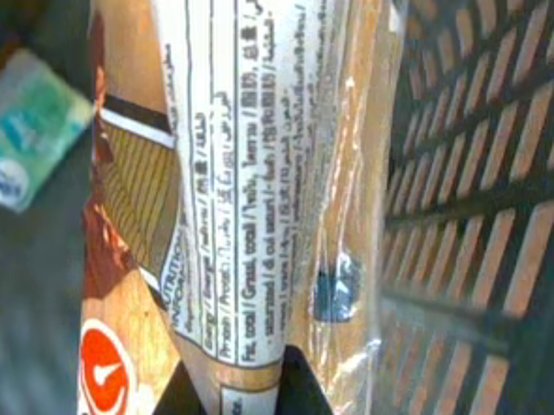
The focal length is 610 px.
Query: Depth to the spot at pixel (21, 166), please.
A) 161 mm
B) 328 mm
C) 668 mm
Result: B) 328 mm
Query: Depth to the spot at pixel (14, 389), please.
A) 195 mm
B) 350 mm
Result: B) 350 mm
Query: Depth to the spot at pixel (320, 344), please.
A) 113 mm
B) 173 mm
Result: A) 113 mm
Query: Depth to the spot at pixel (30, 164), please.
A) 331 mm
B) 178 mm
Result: A) 331 mm
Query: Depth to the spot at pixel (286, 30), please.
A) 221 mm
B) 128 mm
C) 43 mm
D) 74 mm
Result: D) 74 mm
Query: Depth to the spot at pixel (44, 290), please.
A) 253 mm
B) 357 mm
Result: B) 357 mm
